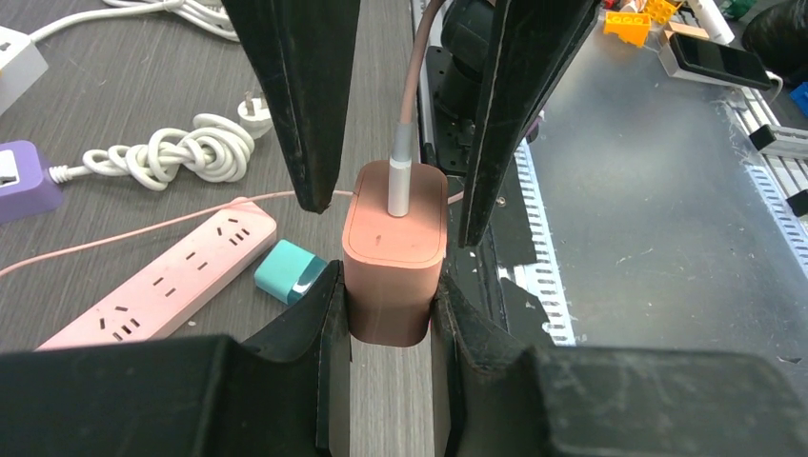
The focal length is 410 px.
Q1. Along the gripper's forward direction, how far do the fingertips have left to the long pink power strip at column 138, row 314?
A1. 6 cm

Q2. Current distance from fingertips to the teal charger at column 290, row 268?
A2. 20 cm

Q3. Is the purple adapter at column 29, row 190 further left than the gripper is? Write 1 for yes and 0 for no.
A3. 1

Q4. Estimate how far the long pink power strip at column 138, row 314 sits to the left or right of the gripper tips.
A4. left by 18 cm

